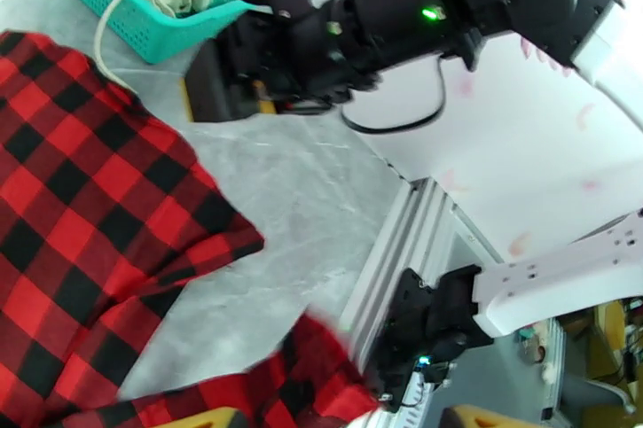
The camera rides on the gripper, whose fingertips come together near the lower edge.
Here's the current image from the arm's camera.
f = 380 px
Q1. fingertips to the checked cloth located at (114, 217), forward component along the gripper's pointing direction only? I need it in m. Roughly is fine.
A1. approximately 0.22 m

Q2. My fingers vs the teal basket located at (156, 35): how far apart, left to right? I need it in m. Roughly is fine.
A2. left 0.21 m

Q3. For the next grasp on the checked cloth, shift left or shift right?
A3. left

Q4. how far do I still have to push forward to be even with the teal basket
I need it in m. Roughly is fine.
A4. approximately 0.34 m

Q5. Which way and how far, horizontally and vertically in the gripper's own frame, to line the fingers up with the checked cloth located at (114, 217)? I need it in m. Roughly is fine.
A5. left 0.22 m, down 0.03 m

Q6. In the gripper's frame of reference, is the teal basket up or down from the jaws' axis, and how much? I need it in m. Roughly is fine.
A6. up 0.14 m

